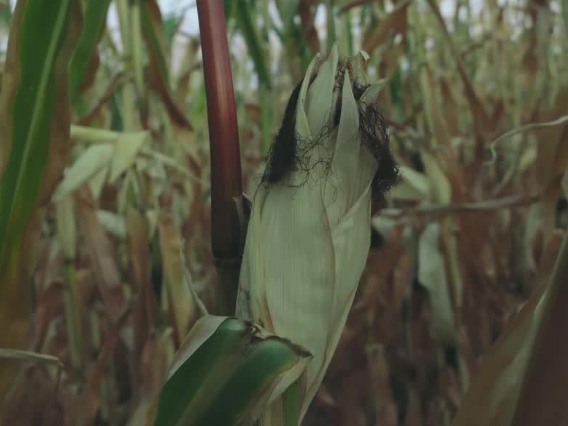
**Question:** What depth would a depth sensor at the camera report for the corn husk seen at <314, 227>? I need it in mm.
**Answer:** 660 millimetres

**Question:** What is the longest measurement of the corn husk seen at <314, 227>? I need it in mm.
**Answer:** 240 millimetres

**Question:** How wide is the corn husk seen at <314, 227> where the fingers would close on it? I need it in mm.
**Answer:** 75 millimetres

